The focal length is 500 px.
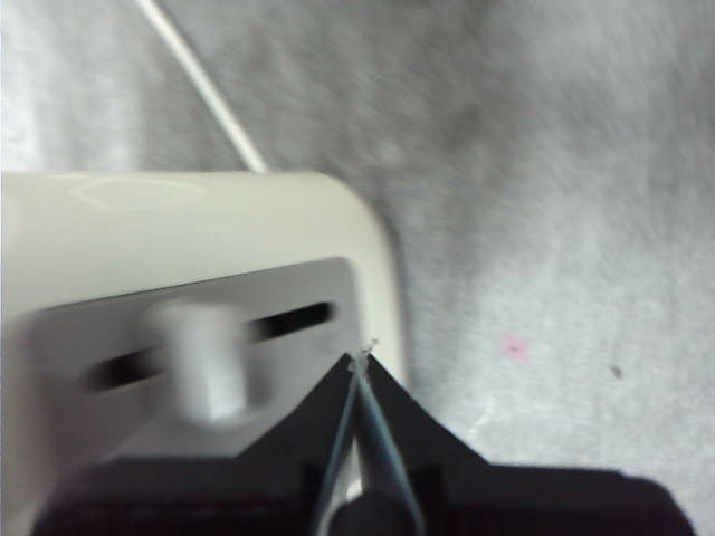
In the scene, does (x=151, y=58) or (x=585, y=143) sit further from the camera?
(x=151, y=58)

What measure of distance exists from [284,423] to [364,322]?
97mm

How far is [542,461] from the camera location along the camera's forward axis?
0.654ft

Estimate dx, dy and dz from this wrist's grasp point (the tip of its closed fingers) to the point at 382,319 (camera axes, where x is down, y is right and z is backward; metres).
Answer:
(-0.005, 0.006, -0.061)

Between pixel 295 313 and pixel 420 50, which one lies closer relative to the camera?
pixel 295 313

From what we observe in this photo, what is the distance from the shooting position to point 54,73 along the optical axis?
0.42 meters

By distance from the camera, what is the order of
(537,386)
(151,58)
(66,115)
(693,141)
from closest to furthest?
(693,141)
(537,386)
(151,58)
(66,115)

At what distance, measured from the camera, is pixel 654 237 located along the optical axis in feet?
0.53

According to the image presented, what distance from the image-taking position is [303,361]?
0.16 m

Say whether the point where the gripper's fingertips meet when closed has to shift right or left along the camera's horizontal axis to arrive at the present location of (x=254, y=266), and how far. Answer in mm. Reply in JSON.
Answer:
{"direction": "left", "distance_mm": 34}

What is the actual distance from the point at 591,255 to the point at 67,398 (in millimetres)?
159

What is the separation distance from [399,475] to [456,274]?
13.7 centimetres

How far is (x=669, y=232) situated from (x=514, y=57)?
0.08 metres

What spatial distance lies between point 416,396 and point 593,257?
103 millimetres

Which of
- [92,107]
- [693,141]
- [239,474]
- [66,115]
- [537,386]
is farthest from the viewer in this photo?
[66,115]

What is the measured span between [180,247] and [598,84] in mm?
139

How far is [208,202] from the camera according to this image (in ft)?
0.51

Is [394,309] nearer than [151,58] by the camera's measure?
Yes

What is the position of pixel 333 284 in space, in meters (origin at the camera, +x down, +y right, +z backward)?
(0.006, -0.012, -0.176)

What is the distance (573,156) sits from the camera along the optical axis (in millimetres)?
172

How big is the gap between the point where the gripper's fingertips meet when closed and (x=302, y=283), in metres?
0.04

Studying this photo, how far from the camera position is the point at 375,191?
0.23 m

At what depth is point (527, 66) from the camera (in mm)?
175

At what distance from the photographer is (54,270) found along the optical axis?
0.11 meters

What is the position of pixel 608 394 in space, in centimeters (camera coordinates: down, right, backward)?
(4.5, 8.5, -17.9)

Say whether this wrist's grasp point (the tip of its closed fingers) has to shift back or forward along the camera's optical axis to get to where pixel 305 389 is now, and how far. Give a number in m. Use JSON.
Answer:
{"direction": "forward", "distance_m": 0.030}

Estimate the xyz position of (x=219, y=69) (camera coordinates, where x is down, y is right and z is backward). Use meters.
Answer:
(-0.110, -0.082, -0.283)
